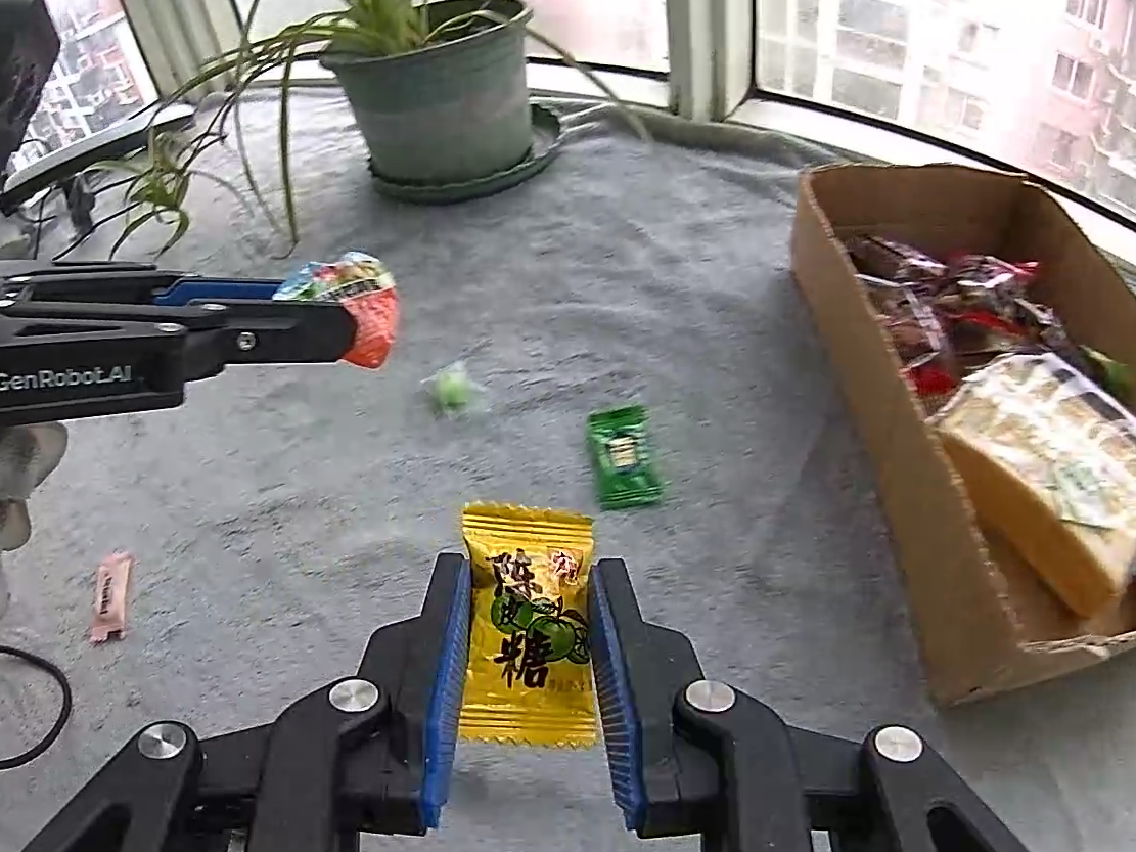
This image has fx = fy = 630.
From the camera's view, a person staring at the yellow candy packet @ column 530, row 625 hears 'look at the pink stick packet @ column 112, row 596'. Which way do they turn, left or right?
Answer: Left
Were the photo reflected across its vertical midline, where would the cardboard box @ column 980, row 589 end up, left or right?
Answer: Left
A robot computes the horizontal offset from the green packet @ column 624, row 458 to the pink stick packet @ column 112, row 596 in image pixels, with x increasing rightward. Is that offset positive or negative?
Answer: Negative
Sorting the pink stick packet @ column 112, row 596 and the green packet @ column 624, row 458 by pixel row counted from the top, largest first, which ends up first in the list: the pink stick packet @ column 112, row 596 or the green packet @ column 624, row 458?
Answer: The pink stick packet
